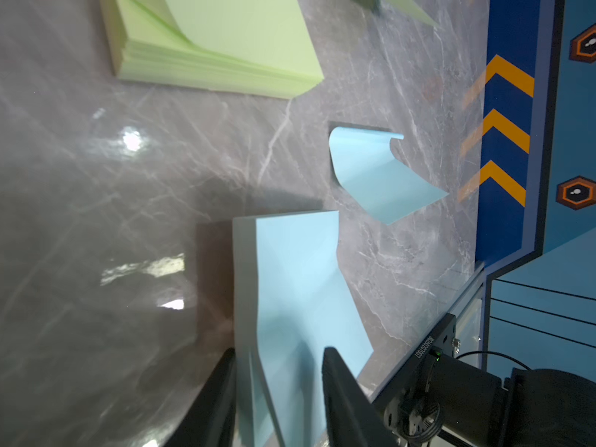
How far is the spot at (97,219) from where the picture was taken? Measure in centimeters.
7.4 cm
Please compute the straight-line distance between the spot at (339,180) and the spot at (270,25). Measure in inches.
3.3 in
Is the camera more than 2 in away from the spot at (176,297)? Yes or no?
Yes
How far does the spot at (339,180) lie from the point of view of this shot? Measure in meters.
0.156 m
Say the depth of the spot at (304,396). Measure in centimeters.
9.3 cm
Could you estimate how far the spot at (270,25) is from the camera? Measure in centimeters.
9.5 cm
